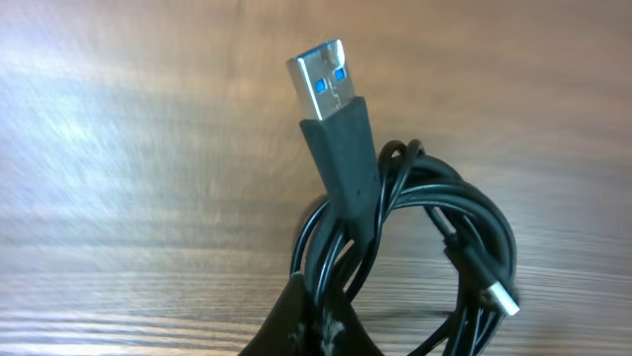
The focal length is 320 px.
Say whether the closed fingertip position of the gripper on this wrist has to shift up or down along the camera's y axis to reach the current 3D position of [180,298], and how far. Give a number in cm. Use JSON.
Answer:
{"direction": "down", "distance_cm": 3.2}

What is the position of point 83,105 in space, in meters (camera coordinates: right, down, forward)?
(-0.128, -0.041, 0.174)

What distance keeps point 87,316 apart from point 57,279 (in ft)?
0.082

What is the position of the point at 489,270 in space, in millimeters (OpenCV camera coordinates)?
(67, 35, 123)

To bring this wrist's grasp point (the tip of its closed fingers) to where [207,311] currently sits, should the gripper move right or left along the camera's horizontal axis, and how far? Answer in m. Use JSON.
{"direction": "left", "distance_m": 0.060}

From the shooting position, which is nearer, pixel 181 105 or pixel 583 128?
pixel 181 105

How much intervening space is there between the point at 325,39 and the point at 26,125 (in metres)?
0.175

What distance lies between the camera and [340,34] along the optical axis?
8.11 inches

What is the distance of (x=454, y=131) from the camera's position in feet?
0.708

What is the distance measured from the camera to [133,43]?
0.597 feet

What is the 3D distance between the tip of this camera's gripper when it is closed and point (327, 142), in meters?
0.046

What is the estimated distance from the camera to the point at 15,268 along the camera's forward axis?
0.533 ft

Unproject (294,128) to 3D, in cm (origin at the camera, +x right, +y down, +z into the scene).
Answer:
(-1.3, -3.1, 19.5)

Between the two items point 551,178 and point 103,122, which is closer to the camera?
point 103,122

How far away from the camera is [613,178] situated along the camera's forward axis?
23.8 centimetres

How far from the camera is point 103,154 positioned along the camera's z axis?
0.174 metres

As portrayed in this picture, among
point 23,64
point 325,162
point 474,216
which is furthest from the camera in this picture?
point 23,64

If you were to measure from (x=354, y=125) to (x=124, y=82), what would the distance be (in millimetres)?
157

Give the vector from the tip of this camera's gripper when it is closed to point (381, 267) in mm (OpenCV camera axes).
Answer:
(41, 21, 103)

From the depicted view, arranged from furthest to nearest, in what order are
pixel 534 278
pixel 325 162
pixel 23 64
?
pixel 534 278
pixel 23 64
pixel 325 162

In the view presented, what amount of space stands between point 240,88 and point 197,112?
2.9cm

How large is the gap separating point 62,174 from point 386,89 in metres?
0.194

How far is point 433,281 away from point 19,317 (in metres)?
0.229

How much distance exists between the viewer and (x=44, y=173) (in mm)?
168

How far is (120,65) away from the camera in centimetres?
18.0

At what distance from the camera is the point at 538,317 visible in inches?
8.52

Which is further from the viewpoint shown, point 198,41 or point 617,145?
point 617,145
